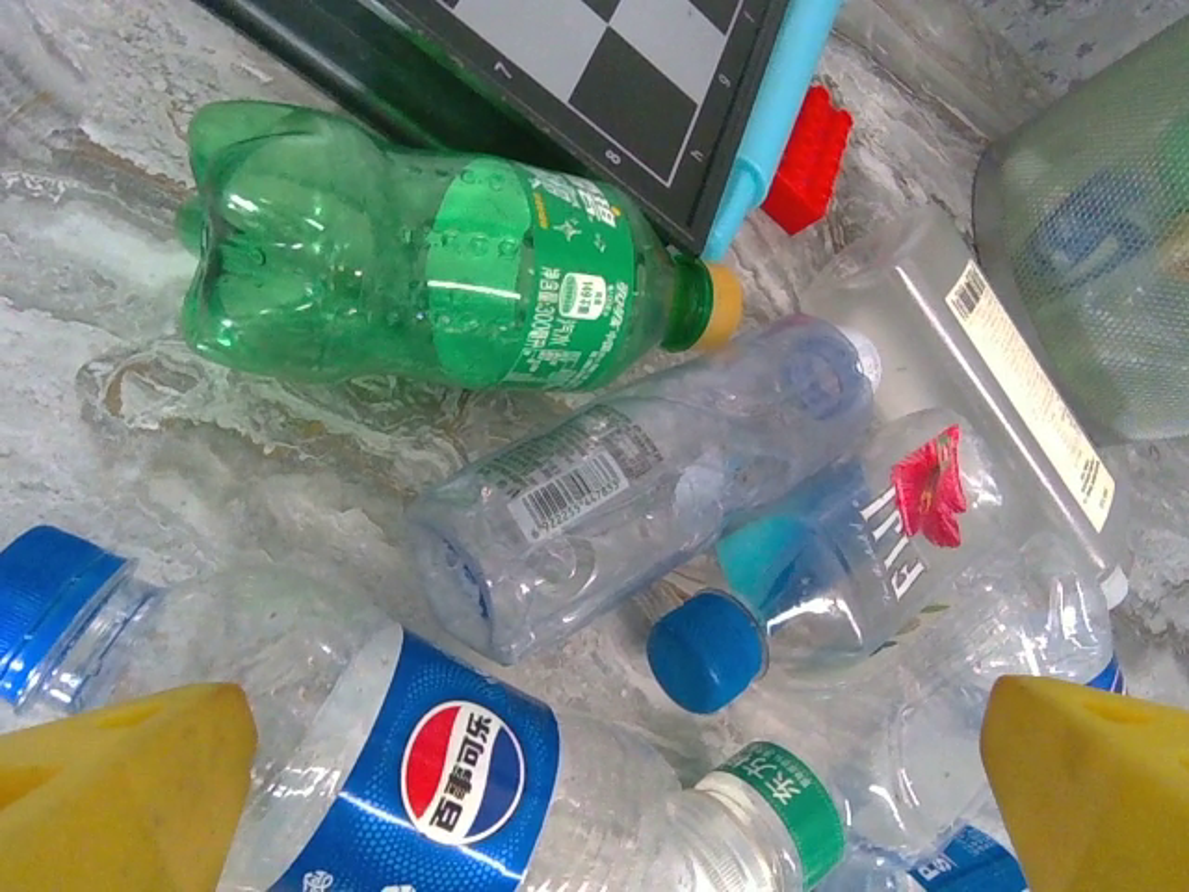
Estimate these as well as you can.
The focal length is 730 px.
If the image were rotated 180 degrees, which side of the blue cap at (708, 645) would the green plastic bottle at (361, 255) be on, right or left?
(A) left (B) right
Answer: B
Is a left pan the correct fix for the green plastic bottle at (361, 255) being off-centre?
(A) yes (B) no
Answer: A
